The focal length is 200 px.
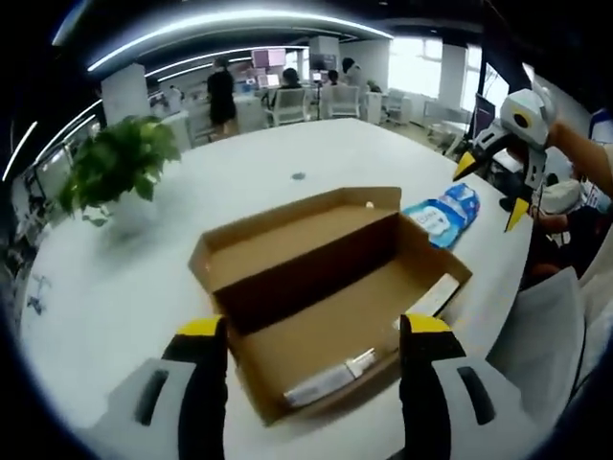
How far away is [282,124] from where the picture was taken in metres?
2.443

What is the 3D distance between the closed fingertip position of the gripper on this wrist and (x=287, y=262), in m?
0.114

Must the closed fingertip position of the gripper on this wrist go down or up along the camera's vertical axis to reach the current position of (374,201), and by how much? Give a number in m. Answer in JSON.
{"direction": "up", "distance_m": 0.099}

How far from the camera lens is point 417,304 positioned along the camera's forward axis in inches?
8.21

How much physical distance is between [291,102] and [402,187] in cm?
239.8

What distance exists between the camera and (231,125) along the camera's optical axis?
7.787ft

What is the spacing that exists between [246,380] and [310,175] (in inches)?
20.26

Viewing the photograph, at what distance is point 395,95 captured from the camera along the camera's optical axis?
376.4 cm

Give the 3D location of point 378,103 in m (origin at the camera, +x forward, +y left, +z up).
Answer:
(3.619, -1.395, 2.680)

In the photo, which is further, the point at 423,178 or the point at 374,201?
the point at 423,178

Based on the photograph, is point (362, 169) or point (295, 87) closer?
point (362, 169)

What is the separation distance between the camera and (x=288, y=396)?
0.161 metres

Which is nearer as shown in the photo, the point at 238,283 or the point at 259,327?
the point at 238,283

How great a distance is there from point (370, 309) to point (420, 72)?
564.8 cm

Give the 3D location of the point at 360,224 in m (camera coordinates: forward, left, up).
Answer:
(0.285, -0.067, 0.005)

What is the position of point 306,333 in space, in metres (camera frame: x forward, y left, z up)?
(0.244, 0.011, -0.141)

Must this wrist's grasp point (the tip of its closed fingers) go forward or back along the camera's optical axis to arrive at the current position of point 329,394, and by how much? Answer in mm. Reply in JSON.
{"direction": "forward", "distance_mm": 39}

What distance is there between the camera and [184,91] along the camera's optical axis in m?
3.636

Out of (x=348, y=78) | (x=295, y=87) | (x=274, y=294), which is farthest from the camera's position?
(x=348, y=78)

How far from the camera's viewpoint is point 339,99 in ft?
8.843

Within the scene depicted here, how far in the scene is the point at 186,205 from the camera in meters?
0.465

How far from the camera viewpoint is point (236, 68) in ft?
12.460

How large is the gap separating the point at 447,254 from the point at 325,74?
4.032 m

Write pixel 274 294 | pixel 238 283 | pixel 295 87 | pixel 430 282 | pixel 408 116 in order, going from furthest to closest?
pixel 408 116, pixel 295 87, pixel 430 282, pixel 274 294, pixel 238 283

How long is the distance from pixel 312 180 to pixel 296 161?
0.140m

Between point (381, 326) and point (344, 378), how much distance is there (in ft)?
0.322

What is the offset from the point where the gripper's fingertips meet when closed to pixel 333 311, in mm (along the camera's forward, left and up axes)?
(144, -30, -67)
